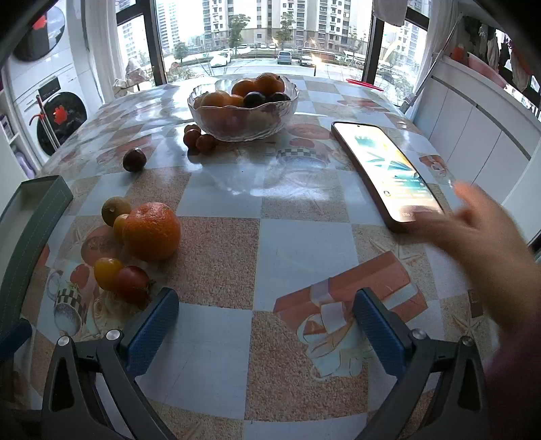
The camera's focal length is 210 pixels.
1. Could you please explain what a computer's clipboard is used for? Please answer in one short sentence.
It temporarily holds copied or cut content so that it can be pasted elsewhere.
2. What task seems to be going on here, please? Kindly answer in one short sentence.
The gripper seems to be picking up or sorting small round fruits on a table.
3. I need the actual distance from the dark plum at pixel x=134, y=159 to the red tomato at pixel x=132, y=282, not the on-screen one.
Around 13.8 cm, point to point.
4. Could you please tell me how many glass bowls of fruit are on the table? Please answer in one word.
One
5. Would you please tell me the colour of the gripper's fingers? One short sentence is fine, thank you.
The gripper's fingers are black.
